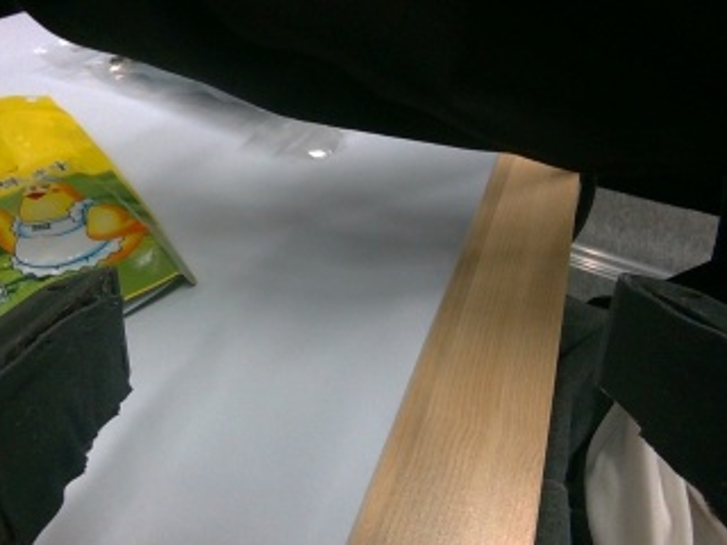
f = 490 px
Question: By what amount is the spot at pixel <398, 241> deeper than the spot at pixel <312, 396>?
Answer: 2.9 inches.

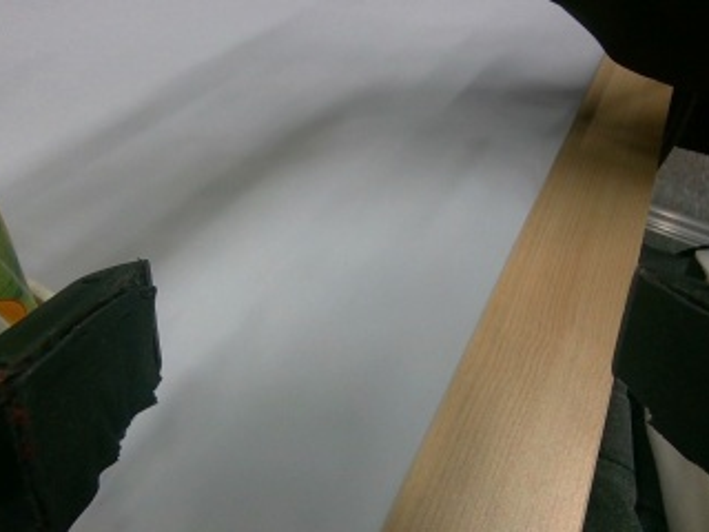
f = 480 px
Question: By what amount is the spot at pixel <142, 167> deeper than the spot at pixel <555, 482>?
Answer: 3.4 inches.

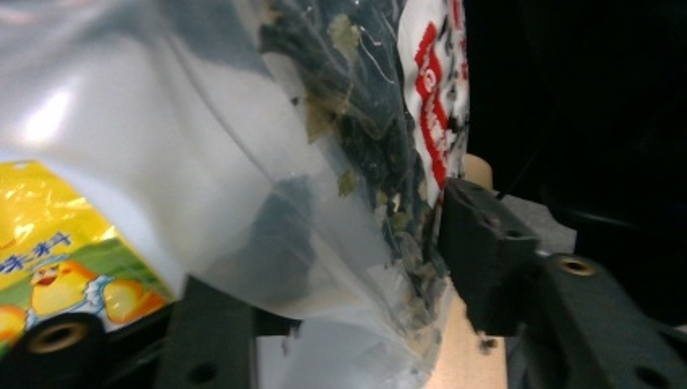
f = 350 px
Question: By what amount is the spot at pixel <482, 354> deeper than the spot at pixel <161, 300>?
Answer: 2.0 inches.

